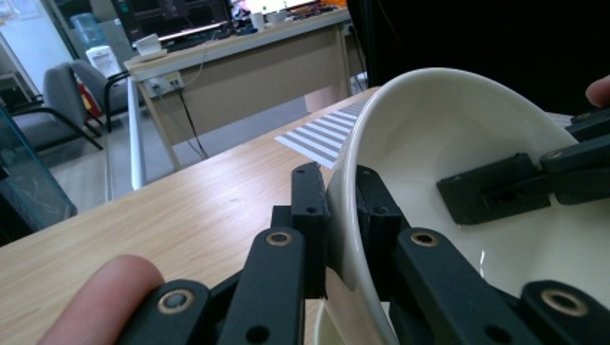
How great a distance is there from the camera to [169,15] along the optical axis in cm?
174.2

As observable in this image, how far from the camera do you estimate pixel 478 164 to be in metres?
0.15

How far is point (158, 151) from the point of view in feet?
7.32

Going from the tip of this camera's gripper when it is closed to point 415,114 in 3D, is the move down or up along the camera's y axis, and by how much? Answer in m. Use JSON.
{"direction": "up", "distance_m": 0.033}

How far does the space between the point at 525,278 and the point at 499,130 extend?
0.225ft

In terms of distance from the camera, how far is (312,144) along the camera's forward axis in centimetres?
52.8

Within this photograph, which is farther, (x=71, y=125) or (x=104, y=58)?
(x=104, y=58)

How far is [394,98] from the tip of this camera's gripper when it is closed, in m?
0.04

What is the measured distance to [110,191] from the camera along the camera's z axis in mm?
2022

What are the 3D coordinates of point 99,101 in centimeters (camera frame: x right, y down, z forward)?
(-207.6, -72.3, 313.5)

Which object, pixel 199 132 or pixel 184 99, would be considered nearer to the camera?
pixel 184 99

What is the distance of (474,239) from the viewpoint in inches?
6.17

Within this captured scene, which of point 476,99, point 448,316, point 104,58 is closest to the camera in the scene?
point 448,316

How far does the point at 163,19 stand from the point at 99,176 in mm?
1257

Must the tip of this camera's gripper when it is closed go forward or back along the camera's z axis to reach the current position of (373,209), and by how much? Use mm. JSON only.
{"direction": "back", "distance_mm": 35}

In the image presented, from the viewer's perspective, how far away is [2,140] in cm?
138.5

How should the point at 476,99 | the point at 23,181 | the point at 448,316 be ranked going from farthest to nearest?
the point at 23,181, the point at 476,99, the point at 448,316

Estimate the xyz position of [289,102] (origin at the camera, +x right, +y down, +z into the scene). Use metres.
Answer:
(-0.141, -0.645, 2.880)

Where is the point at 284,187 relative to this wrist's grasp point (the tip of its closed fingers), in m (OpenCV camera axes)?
(-0.039, 0.013, 0.318)

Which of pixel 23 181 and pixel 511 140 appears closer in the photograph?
pixel 511 140

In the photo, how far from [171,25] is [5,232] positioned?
1.28 m

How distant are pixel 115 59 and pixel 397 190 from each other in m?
3.77

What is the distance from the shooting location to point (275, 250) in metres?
0.07

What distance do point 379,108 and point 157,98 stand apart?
5.256 ft

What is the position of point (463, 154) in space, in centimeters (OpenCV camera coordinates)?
(7.8, -0.9, 15.4)

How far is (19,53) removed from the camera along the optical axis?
9.527 feet

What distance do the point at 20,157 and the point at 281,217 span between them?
1911 millimetres
